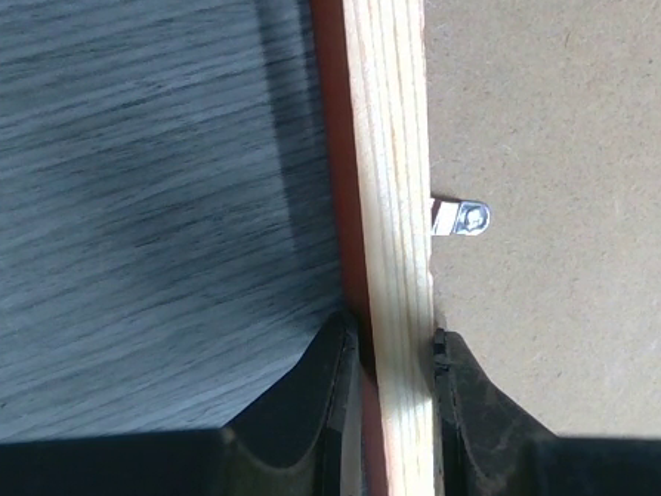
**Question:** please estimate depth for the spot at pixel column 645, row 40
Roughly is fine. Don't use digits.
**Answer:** one hundred thirty-seven millimetres

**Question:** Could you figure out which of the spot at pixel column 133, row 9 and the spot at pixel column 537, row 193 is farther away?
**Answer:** the spot at pixel column 537, row 193

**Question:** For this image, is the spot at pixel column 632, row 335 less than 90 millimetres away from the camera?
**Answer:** no

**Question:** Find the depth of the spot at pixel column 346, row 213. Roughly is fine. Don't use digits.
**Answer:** one hundred thirty-two millimetres

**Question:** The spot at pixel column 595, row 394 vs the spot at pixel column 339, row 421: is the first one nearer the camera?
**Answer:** no

